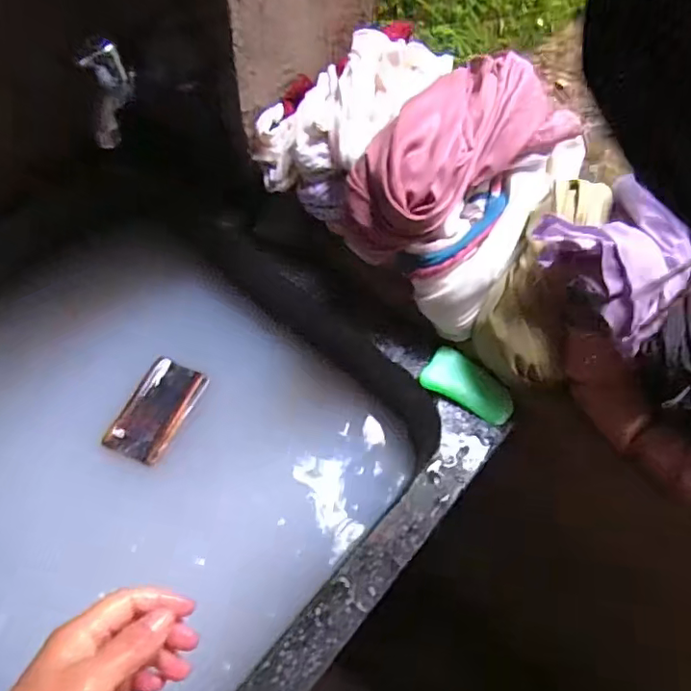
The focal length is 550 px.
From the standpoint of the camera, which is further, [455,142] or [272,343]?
[272,343]

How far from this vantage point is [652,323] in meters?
0.426

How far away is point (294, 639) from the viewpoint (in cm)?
41.1

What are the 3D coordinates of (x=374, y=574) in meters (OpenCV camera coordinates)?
(0.024, 0.183, 0.439)

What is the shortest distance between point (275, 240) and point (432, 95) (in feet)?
0.784

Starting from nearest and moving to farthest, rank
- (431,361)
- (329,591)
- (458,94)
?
(329,591)
(458,94)
(431,361)

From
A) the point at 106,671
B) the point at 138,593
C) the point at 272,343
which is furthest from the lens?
the point at 272,343

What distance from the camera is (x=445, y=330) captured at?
52.3cm

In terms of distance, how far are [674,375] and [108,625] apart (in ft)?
1.374

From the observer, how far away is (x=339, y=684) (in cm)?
110.0

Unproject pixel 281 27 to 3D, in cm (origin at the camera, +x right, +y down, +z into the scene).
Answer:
(-5.9, -29.2, 50.2)

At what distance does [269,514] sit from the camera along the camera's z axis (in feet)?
2.281

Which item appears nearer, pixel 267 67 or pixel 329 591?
pixel 329 591

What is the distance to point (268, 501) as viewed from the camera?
27.34 inches

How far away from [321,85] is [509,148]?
0.200 meters

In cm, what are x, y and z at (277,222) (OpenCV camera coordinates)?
(-7.6, -13.8, 61.7)

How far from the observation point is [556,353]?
0.463 m

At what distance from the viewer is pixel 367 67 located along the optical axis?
516 mm

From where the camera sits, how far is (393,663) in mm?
1149

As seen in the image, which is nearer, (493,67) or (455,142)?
(455,142)

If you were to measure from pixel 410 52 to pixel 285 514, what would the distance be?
0.549m

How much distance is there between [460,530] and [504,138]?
916 millimetres

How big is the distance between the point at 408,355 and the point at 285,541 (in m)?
0.314
